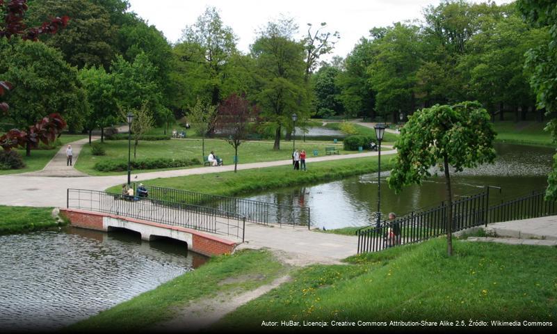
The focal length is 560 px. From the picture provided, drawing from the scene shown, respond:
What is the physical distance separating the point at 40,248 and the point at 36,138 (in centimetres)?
1587

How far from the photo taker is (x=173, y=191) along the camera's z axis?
2792cm

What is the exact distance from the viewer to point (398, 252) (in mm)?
14508

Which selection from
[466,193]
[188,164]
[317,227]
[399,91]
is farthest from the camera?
[399,91]

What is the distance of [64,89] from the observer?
43.6 m

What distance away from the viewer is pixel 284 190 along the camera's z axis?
3547 centimetres

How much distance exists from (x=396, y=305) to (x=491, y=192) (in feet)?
84.3

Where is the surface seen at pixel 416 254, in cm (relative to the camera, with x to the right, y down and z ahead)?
(312, 198, 1260)

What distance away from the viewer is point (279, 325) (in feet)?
30.4

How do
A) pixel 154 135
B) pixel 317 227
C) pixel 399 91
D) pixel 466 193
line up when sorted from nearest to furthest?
pixel 317 227, pixel 466 193, pixel 154 135, pixel 399 91

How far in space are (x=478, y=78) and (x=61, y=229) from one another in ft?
192

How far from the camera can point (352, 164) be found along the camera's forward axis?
147 ft

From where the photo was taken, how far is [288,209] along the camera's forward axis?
91.8 feet

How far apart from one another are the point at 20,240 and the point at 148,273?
22.6 feet

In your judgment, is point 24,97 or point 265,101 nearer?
point 24,97

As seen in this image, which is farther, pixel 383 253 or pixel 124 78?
pixel 124 78

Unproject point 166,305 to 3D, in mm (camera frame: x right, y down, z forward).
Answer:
(-2464, 3054, 12227)

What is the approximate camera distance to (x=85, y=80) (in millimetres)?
50094

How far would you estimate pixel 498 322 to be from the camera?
8.54m

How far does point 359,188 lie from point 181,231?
59.1 feet

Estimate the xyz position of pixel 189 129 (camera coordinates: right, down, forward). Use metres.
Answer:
(-12.67, -5.30, 79.06)

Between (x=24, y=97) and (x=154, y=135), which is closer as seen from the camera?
(x=24, y=97)

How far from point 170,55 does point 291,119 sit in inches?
955
